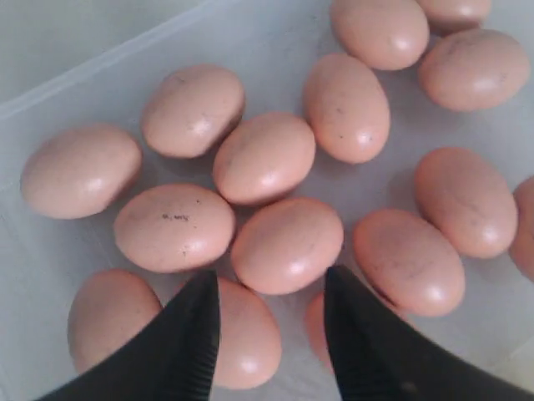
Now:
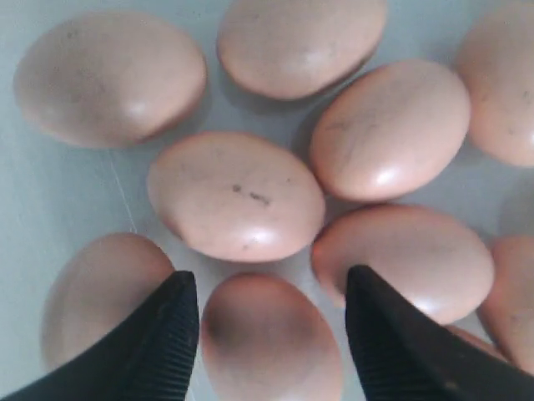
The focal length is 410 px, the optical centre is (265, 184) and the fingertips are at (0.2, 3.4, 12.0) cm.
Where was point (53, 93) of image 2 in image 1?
[45, 187]
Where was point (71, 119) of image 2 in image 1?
[58, 200]
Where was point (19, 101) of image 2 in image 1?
[24, 196]
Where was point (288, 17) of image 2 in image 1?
[173, 104]
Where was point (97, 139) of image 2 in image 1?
[77, 211]
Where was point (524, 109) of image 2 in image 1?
[341, 119]
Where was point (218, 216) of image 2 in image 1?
[157, 236]
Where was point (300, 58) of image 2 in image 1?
[188, 128]
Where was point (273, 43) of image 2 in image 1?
[168, 122]
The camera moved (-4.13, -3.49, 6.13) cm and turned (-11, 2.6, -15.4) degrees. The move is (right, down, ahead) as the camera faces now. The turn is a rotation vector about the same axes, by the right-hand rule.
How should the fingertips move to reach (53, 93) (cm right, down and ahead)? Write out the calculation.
Match in image 1: (45, 187)
Lens distortion: small
With the camera's turn undone = (45, 187) rotated by (11, -2.6, 15.4) degrees = (32, 42)
Disparity in y = 42 − 93 = -51 px
Pixels from centre = 42 − 184 = -142 px
Depth = (focal length × move down − pixels from centre × move ahead) / disparity = (410 × (-3.49) − (-142) × 6.13) / (-51) = (-1430.9 − (-870.46)) / (-51) = -560.44 / (-51) = 11.0 cm
Right of the camera = (x − centre x) × depth / focal length = (53 − 265) × 11.0 / 410 = -5.7 cm
Down from the camera = (y − centre y) × depth / focal length = (93 − 184) × 11.0 / 410 = -2.4 cm
From the fingertips = (right, down, depth) − fingertips = (-5.7, -2.4, 11.0) − (0.2, 3.4, 12.0) = (-5.9, -5.8, -1.0) cm
Between the fingers? no
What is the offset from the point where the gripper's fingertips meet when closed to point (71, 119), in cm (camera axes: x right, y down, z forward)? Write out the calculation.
Match in image 1: (58, 200)
Lens distortion: small
With the camera's turn undone = (58, 200) rotated by (11, -2.6, 15.4) degrees = (43, 60)
Disparity in y = 60 − 119 = -59 px
Pixels from centre = 60 − 184 = -124 px
Depth = (focal length × move down − pixels from centre × move ahead) / disparity = (410 × (-3.49) − (-124) × 6.13) / (-59) = (-1430.9 − (-760.12)) / (-59) = -670.78 / (-59) = 11.4 cm
Right of the camera = (x − centre x) × depth / focal length = (71 − 265) × 11.4 / 410 = -5.4 cm
Down from the camera = (y − centre y) × depth / focal length = (119 − 184) × 11.4 / 410 = -1.8 cm
From the fingertips = (right, down, depth) − fingertips = (-5.4, -1.8, 11.4) − (0.2, 3.4, 12.0) = (-5.6, -5.2, -0.6) cm
Between the fingers? no
